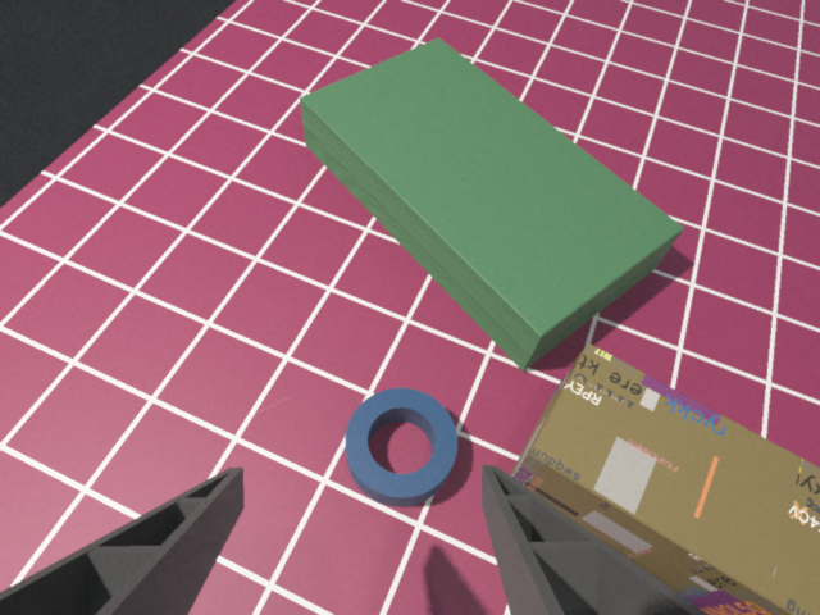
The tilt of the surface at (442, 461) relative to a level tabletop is 0 degrees.
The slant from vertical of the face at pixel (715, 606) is 0 degrees.
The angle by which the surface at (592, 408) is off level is 0 degrees.
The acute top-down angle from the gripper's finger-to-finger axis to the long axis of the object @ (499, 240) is 52 degrees.
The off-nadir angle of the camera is 32 degrees.
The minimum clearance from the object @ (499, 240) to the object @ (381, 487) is 5.4 centimetres.
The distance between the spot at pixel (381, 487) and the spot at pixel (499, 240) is 14.1 centimetres.
